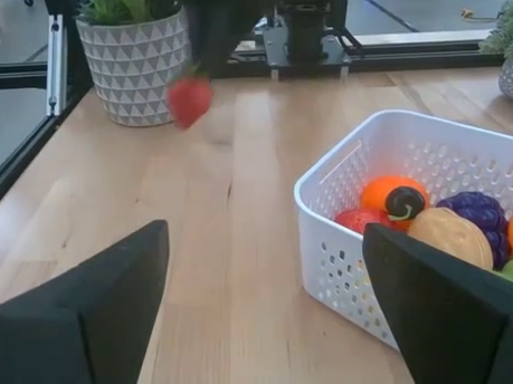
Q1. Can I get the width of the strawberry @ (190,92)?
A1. 3.5 centimetres.

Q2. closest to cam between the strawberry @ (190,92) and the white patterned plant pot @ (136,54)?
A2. The strawberry.

